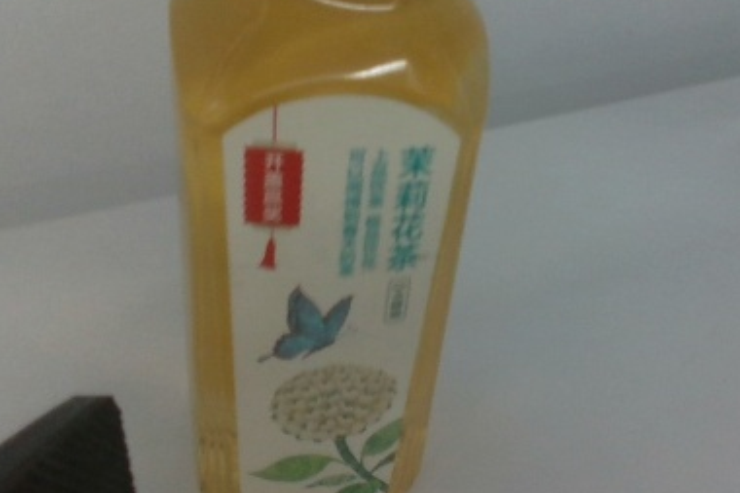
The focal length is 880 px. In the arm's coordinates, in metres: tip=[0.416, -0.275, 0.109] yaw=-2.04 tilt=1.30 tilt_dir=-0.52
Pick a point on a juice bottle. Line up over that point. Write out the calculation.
Juice bottle: pixel (332, 248)
Spot straight below the gripper: below the image
Gap right in the image ~ -0.022 m
Gap up in the image ~ 0.059 m
Image right, in the arm's axes = (cos(yaw), sin(yaw)) = (cos(-2.04), sin(-2.04)) = (-0.452, -0.892)
Image up, in the arm's axes = (-sin(yaw), cos(yaw)) = (0.892, -0.452)
Move = gap right * image right + gap up * image up = -0.022 * (-0.452, -0.892) + 0.059 * (0.892, -0.452) = (0.063, -0.007) m
Target = tip + move = (0.416, -0.275) + (0.063, -0.007) = (0.479, -0.282) m
Length of the move = sqrt(0.063**2 + (-0.007)**2) = 0.063 m
Lined up before the move (within 0.02 m)? 0.063 >= 0.02, so no
